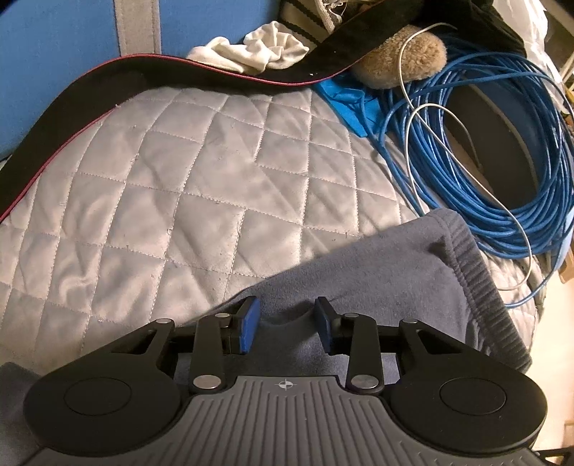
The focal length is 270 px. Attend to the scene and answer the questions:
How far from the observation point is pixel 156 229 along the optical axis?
15.6 centimetres

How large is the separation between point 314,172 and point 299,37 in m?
0.19

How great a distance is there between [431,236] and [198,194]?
0.542ft

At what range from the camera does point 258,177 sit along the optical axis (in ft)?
0.63

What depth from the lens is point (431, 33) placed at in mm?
215

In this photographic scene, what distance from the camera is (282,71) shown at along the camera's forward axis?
0.24 m

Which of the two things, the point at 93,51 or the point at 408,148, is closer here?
the point at 93,51

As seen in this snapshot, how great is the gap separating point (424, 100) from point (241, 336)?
311mm

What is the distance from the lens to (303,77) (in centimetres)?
24.2

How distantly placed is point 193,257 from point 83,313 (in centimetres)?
8.2

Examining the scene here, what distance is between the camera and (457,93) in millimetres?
270

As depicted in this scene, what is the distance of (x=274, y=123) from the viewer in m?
0.23

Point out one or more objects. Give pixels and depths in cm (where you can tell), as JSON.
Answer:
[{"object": "black strap", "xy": [108, 82], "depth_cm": 15.4}, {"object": "blue pillow", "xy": [54, 47]}, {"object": "gray quilted bed cover", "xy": [187, 186], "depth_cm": 16.9}, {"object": "fuzzy tan toy", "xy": [402, 57], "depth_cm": 22.6}]

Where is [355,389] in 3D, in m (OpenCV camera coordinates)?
(0.018, 0.039, 0.061)

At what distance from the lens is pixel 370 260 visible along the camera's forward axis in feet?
0.55

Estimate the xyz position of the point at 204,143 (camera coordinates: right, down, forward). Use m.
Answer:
(-0.060, -0.073, 0.185)

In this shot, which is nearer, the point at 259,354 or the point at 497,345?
the point at 259,354

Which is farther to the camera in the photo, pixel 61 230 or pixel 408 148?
pixel 408 148
